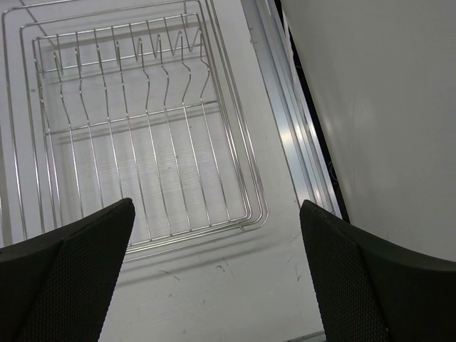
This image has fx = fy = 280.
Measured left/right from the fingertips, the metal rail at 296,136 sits 12.4 centimetres to the right.
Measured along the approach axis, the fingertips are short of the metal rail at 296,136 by 28.5 centimetres.
